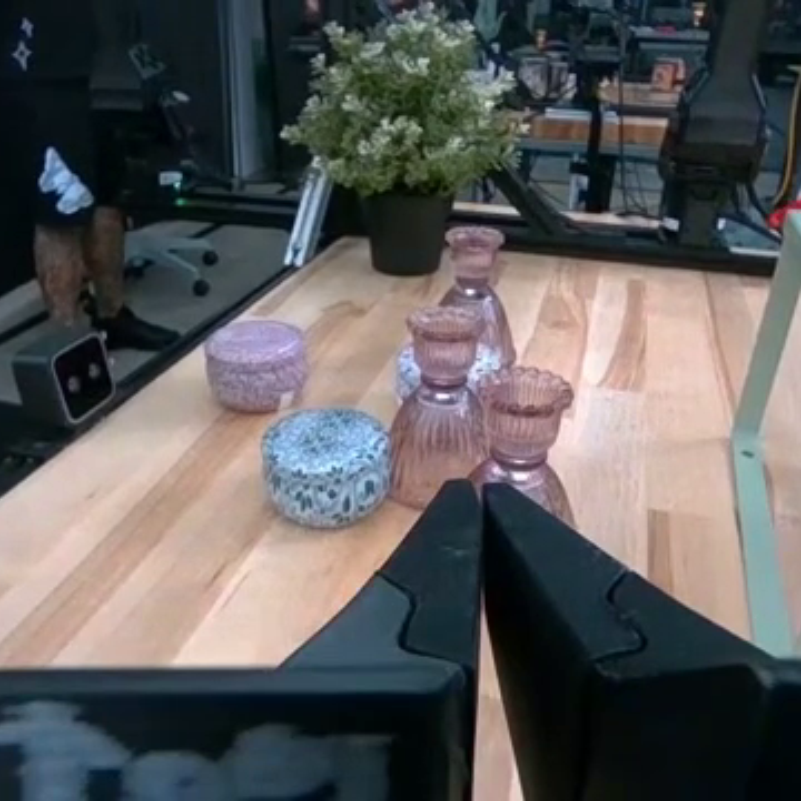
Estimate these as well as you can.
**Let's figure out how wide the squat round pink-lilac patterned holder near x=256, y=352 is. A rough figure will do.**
Roughly 6 centimeters.

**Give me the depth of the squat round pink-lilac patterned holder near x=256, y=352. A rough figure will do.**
It's about 43 centimeters away.

